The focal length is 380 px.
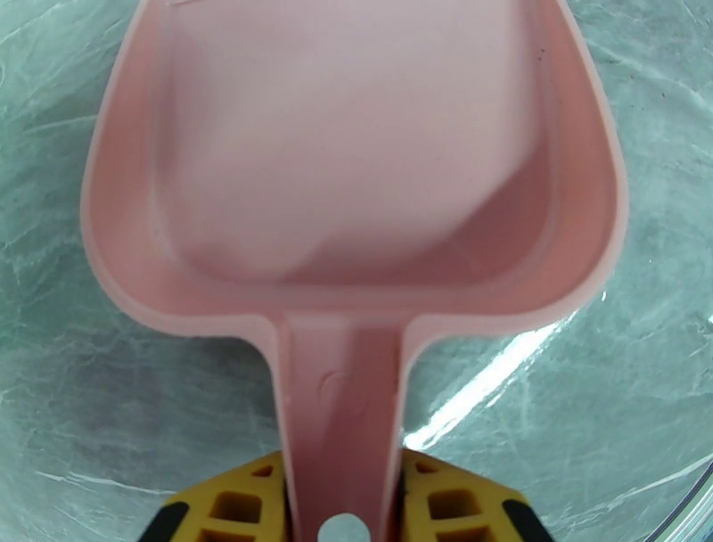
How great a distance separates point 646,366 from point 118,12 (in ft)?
0.865

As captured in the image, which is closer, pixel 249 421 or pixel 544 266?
pixel 544 266

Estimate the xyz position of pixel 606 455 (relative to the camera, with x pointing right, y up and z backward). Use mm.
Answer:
(112, -76, -116)

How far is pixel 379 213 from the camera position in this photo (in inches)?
4.04

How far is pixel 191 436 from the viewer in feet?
0.382

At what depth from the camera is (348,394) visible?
0.067 m

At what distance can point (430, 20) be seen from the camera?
9.8cm

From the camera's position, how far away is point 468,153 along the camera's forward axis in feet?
0.329

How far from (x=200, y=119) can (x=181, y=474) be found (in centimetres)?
12.7

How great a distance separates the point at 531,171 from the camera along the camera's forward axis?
0.099 m

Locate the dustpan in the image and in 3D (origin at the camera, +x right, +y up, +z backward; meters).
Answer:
(356, 160), at (0.003, 0.033, -0.102)

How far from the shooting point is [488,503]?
0.211 feet

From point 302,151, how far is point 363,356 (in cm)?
6.3

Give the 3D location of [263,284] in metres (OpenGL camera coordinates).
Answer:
(-0.024, -0.002, -0.105)

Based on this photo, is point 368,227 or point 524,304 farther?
point 368,227

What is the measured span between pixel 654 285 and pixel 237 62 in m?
0.171

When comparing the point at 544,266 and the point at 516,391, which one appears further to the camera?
the point at 516,391

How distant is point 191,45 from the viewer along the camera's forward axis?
0.100 m
